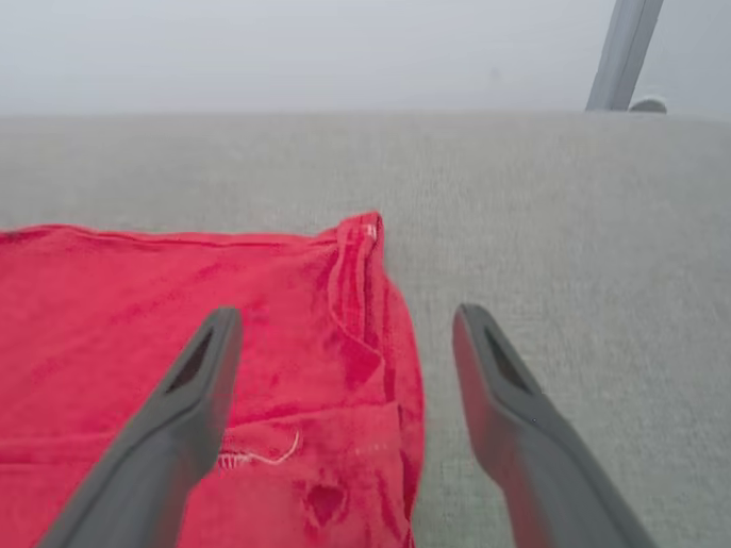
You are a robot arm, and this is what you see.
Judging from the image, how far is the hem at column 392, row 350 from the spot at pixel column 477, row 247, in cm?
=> about 8.2 centimetres
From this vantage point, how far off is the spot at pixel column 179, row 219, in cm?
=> about 29.6 centimetres
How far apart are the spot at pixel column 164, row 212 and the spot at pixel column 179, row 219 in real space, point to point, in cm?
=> about 1.4 centimetres
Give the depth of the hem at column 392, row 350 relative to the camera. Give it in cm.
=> about 22.8 centimetres
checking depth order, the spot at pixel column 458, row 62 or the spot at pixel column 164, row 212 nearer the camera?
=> the spot at pixel column 164, row 212
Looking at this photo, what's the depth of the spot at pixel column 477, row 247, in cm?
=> about 27.7 centimetres
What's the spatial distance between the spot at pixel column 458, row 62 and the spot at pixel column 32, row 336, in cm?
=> about 46.3 centimetres
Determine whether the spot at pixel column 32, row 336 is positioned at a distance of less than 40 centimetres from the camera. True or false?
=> true
